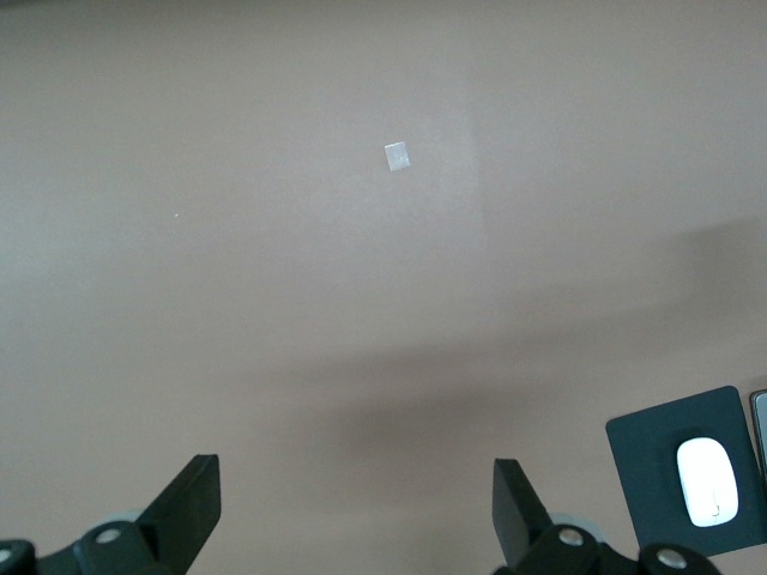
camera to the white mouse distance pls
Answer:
54.6 centimetres
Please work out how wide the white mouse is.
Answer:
5.9 centimetres
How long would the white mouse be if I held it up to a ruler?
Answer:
10.8 centimetres
